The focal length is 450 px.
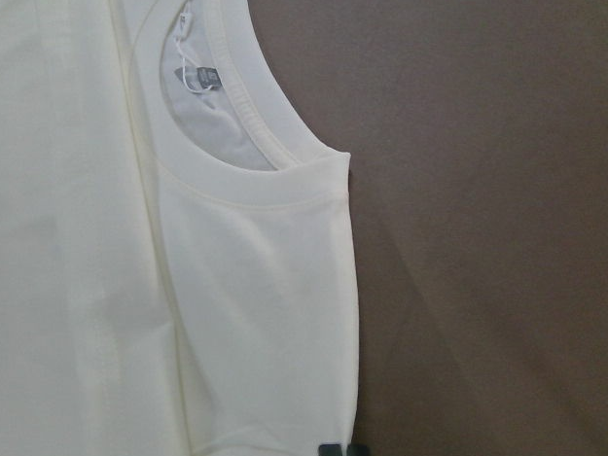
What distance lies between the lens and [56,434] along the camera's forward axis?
20.6cm

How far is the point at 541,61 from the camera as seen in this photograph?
0.751 ft

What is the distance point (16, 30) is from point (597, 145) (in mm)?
359

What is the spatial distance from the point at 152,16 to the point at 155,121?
79 mm

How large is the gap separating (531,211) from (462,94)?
0.070 m

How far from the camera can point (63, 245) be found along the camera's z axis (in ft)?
0.788

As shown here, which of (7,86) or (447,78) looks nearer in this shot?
(447,78)

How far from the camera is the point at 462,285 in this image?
197mm

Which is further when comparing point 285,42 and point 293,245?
point 285,42

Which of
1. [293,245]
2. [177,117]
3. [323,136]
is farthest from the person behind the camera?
[177,117]

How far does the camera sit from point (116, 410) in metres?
0.206

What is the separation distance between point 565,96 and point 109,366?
0.842ft

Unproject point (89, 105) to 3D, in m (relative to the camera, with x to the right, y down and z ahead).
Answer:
(-0.129, -0.073, 0.269)

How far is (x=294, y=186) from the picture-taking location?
222 mm

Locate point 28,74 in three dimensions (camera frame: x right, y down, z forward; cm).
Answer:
(-17.6, -9.8, 28.7)

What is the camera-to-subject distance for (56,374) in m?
0.216

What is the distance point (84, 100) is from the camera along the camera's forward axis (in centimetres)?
27.2

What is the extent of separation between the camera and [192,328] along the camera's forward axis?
8.42 inches

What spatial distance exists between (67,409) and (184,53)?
0.202m

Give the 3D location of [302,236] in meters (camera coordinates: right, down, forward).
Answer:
(-0.001, 0.004, 0.214)

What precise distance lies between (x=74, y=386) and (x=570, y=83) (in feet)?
0.927

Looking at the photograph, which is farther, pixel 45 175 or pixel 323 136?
pixel 45 175

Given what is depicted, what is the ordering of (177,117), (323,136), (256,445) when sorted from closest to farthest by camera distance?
1. (256,445)
2. (323,136)
3. (177,117)
